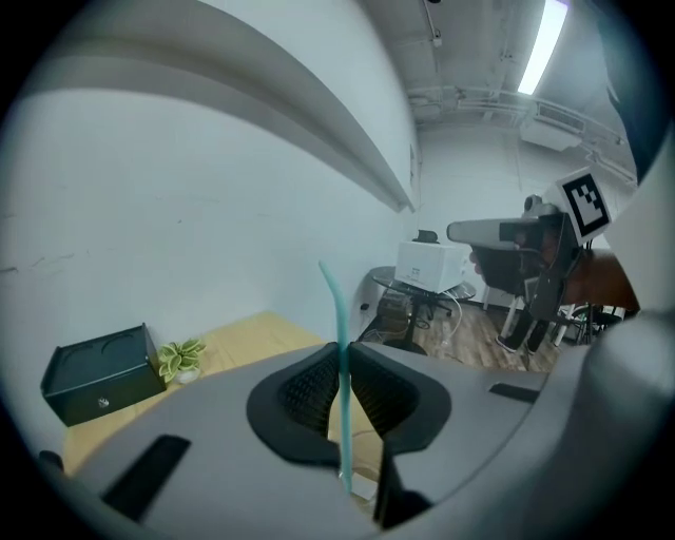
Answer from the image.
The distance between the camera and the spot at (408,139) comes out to 1.44 m.
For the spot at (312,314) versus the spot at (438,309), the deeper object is the spot at (438,309).
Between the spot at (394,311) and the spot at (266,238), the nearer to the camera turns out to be the spot at (266,238).
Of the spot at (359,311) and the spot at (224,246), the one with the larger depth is the spot at (359,311).
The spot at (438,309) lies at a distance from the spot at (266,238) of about 2.46 m.
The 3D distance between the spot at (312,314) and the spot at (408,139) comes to 2.05 m.
